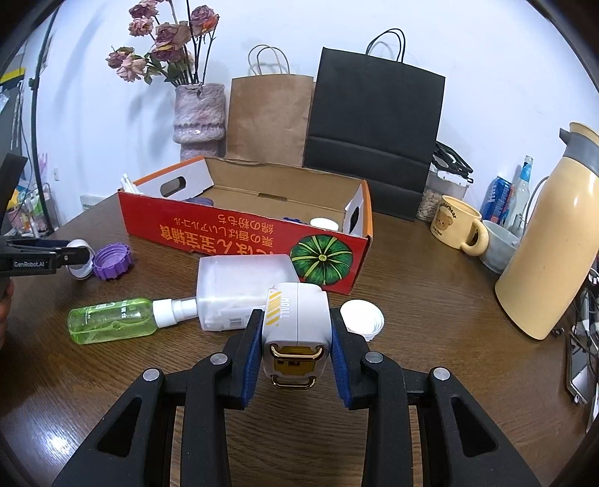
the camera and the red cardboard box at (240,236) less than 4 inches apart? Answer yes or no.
no
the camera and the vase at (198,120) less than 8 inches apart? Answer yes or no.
no
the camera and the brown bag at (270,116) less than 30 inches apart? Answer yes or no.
yes
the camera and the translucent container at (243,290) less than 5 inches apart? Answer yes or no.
no
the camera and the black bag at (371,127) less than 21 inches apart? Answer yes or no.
yes
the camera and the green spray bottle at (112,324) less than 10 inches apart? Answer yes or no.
yes
